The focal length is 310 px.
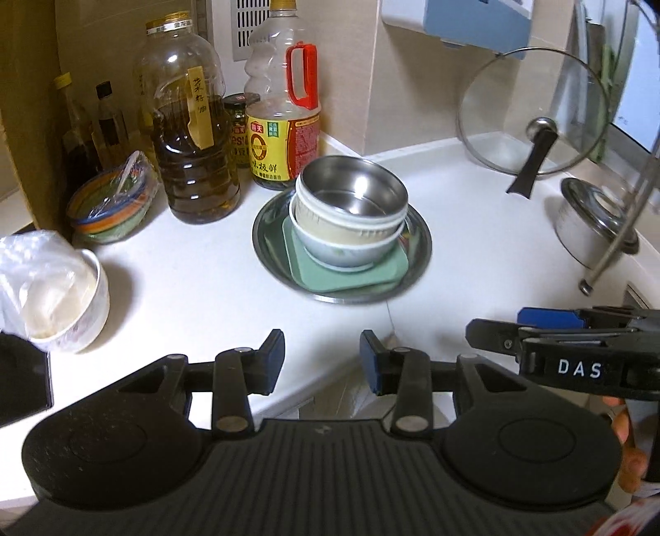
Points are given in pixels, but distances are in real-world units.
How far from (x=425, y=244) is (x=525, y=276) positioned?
0.178m

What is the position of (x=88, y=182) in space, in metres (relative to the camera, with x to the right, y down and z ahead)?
(-0.397, -0.132, 0.399)

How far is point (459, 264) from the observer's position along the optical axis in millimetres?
387

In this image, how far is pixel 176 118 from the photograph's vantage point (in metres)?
0.320

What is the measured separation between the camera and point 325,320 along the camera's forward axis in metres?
0.321

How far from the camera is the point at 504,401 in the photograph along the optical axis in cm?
6.1

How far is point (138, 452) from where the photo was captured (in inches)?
1.76

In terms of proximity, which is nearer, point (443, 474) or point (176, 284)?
point (443, 474)

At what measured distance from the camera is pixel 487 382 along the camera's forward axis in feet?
0.251

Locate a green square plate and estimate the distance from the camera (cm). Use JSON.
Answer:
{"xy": [384, 272], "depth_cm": 34.9}

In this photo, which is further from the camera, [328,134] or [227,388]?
[328,134]

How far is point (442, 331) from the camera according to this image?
0.314 meters

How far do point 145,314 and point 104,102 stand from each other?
41.0 cm

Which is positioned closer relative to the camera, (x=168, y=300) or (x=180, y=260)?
(x=168, y=300)

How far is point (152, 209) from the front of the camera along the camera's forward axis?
44.6 centimetres

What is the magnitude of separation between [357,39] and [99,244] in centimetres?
48.8

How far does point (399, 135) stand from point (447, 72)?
0.151m

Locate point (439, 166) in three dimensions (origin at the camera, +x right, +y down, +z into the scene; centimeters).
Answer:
(23.2, -18.6, 55.8)

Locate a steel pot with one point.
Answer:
(594,223)

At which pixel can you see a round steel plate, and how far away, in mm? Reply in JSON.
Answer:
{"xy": [268, 235], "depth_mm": 374}

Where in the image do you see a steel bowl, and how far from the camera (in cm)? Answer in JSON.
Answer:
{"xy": [355, 194], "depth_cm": 34.6}

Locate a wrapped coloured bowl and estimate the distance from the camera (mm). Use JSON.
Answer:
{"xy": [111, 206], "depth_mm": 347}

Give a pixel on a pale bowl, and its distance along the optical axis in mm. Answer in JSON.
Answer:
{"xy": [342, 248], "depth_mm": 293}
